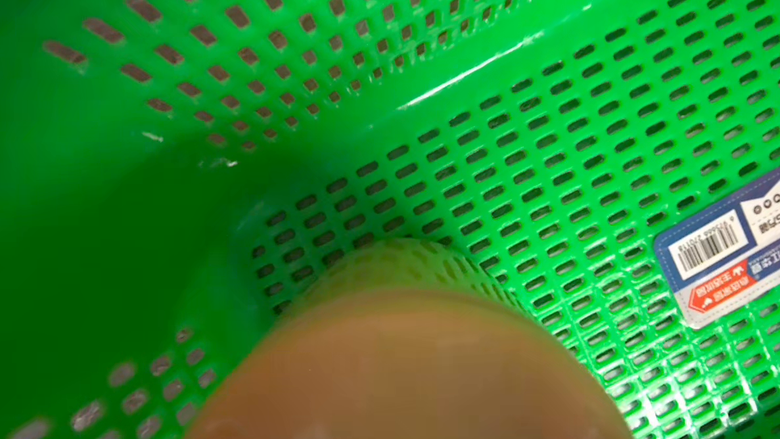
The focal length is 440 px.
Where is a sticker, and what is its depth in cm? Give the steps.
Position in the image: (751, 241)
Endpoints: (715, 204), (765, 292)
Span in the image = sqrt((765 - 715)^2 + (292 - 204)^2) = 101 px
True span ≈ 3.5 cm
Distance = focal length * true span / span in the image = 440 * 3.5 / 101 = 15.2 cm
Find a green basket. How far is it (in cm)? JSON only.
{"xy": [160, 63], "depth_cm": 8.6}
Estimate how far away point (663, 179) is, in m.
0.15
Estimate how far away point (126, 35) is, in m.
0.08
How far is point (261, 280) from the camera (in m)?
0.15
